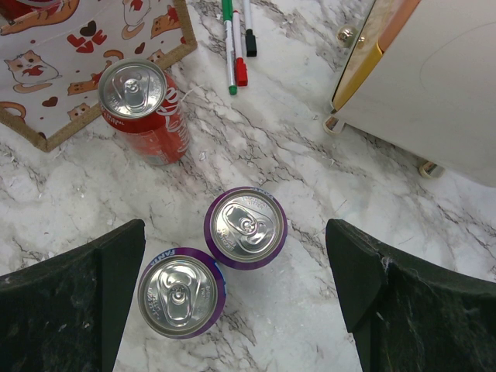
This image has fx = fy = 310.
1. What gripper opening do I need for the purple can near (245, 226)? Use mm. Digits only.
61
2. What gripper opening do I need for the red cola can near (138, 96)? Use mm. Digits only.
63
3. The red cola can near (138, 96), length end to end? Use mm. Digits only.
109
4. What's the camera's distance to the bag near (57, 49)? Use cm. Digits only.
25.1
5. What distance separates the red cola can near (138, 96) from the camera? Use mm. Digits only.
241
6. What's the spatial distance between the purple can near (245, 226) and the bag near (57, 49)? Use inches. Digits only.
8.4
